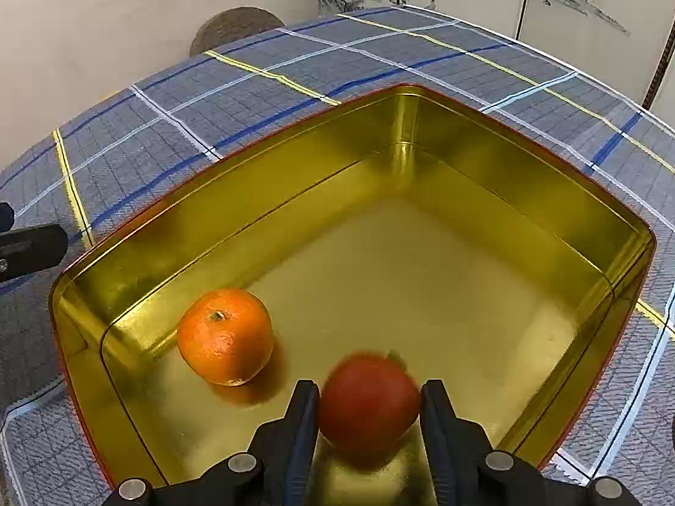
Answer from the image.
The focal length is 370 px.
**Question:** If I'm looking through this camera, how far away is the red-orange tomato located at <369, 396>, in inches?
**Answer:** about 4.0 inches

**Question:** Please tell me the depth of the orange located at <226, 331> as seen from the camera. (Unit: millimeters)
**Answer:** about 130 millimeters

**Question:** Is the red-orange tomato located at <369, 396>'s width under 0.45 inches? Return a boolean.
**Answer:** false

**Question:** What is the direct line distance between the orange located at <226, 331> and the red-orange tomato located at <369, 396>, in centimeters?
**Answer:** about 6.2 centimeters

